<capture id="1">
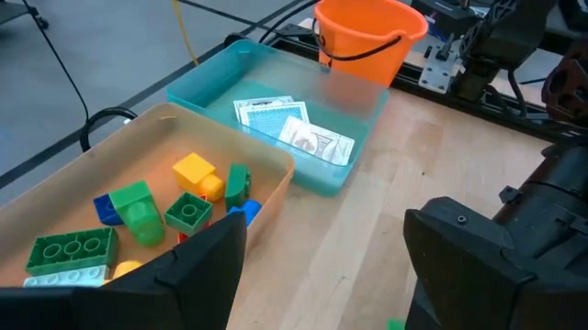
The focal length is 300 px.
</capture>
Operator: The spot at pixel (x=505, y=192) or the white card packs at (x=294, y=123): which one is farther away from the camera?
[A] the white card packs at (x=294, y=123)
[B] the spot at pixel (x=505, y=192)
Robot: [A]
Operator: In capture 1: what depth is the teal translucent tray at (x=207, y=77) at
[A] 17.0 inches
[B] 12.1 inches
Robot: [A]
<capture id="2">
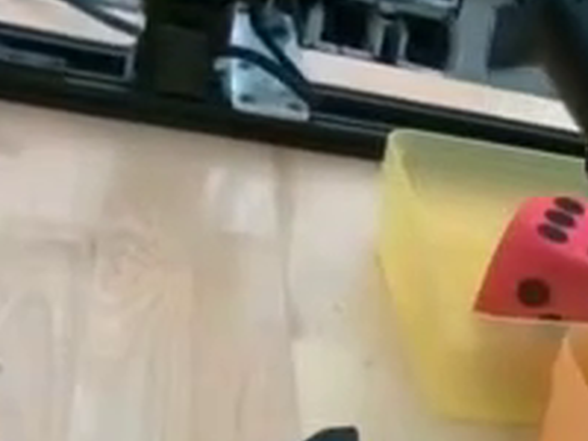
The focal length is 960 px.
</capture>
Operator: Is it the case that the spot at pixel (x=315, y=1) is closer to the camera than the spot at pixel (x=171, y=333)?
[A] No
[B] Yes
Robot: [A]
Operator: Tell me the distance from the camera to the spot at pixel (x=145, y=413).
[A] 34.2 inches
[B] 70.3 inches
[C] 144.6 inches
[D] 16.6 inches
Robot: [D]
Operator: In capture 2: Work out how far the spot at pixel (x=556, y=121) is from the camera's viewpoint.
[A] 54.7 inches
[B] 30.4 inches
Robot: [B]
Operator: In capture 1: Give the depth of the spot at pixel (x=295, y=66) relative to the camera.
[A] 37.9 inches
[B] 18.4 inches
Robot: [B]
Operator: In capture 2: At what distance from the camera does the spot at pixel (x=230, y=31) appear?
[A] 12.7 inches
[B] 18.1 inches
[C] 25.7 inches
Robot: [C]
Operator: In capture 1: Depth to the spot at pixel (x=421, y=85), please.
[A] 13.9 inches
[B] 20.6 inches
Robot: [B]
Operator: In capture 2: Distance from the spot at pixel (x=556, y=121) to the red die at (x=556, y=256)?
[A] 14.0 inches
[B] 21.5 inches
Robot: [A]
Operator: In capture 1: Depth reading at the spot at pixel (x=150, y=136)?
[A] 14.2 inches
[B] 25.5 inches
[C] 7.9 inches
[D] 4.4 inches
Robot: [A]
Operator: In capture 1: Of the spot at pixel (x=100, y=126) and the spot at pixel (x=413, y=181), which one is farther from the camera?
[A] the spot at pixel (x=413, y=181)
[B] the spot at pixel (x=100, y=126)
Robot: [B]
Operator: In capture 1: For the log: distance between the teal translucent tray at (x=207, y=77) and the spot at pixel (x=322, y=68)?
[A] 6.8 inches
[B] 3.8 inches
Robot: [A]
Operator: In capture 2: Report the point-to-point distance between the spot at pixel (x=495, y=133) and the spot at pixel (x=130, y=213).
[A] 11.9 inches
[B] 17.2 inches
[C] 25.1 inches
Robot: [A]
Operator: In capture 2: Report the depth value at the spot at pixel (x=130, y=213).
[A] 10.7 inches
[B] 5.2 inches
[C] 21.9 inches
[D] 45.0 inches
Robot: [C]
